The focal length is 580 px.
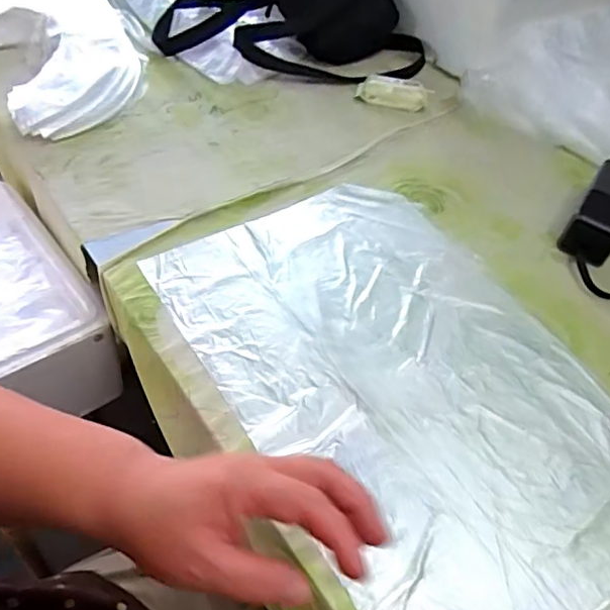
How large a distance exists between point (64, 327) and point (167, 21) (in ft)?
1.737

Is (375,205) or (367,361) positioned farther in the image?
(375,205)

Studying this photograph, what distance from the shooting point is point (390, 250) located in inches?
24.19

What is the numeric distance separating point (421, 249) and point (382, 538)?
362 millimetres

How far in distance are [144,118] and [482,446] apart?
0.565 m

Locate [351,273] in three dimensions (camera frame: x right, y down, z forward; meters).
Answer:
(0.047, -0.032, 0.586)

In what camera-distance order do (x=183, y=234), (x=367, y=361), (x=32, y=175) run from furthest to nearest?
(x=32, y=175)
(x=183, y=234)
(x=367, y=361)

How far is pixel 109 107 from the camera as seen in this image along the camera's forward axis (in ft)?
2.385

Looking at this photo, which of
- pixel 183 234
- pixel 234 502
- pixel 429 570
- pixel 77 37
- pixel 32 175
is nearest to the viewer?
pixel 234 502

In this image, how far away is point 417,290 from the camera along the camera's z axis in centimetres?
57.4

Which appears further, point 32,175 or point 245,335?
point 32,175

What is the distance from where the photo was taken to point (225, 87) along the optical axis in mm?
802

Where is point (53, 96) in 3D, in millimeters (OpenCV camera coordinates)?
(-297, -245, 688)

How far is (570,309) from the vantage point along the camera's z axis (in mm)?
586

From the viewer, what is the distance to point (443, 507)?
0.432 meters

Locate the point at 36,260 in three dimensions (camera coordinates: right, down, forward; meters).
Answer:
(-0.308, -0.051, 0.662)

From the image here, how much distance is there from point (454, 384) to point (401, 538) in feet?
0.491

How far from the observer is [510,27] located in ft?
2.582

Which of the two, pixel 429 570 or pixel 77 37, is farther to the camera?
pixel 77 37

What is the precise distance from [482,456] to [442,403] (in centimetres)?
5.4

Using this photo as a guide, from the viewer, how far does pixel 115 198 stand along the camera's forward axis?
63.5 cm

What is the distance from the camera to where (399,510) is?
42.6 cm

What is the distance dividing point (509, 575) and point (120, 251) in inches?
17.50
